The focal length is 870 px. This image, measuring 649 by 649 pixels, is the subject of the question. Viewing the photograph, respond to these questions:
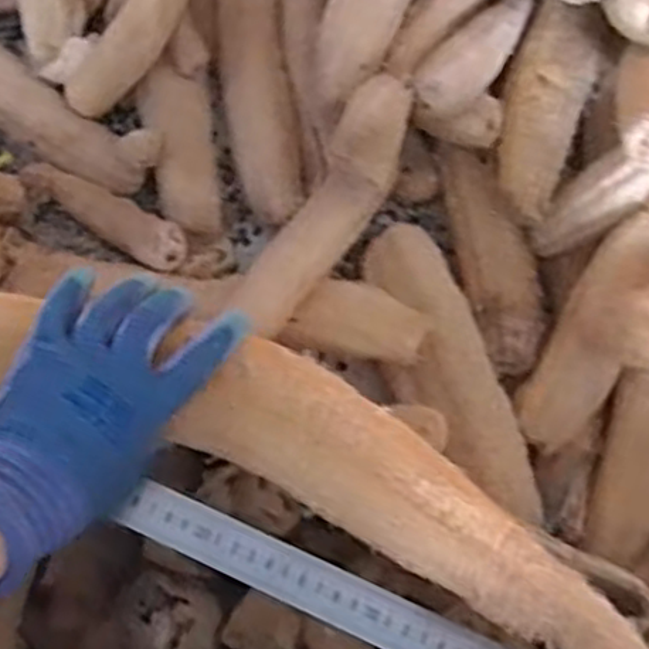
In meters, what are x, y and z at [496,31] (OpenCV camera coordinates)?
(0.166, -0.284, 0.850)

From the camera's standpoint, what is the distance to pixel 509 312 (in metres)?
0.825

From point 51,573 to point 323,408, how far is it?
0.280 meters

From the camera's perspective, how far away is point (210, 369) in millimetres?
455

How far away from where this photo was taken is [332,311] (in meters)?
0.771

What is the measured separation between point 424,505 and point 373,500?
25 millimetres

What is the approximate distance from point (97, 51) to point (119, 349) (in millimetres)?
513

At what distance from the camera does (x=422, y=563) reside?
0.449 metres

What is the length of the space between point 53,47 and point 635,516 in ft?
2.368

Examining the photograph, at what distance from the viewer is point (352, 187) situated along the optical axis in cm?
80.8

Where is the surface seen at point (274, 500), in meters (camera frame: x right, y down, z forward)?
(-0.035, 0.117, 0.594)

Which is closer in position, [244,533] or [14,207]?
[244,533]

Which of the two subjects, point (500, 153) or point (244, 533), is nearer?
point (244, 533)

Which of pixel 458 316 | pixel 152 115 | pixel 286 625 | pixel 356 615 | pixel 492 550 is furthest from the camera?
pixel 152 115

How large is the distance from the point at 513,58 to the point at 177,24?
0.347 metres

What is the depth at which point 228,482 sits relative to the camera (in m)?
0.604

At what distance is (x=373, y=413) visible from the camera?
46.0 cm

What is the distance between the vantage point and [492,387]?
2.567 feet

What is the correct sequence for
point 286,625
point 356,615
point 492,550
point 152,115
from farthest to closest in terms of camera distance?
point 152,115 → point 286,625 → point 356,615 → point 492,550

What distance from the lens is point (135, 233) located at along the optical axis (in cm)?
83.5

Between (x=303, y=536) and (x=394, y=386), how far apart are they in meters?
0.215

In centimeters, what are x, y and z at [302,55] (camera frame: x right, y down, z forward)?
(-2.3, -28.6, 91.5)

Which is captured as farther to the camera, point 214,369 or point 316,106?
point 316,106
